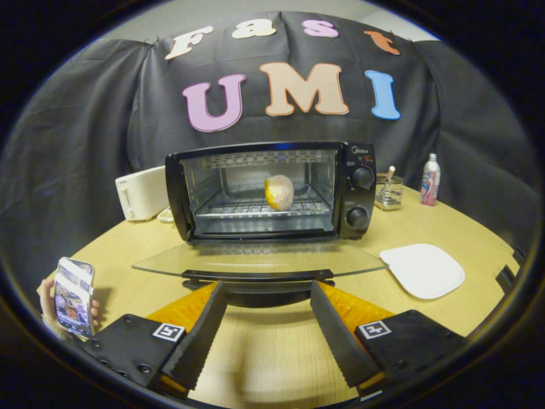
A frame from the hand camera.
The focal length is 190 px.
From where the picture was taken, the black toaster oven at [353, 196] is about 281 mm away.
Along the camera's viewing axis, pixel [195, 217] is 321 mm out.
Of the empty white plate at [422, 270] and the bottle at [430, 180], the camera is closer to the empty white plate.
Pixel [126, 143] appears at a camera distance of 716 mm.
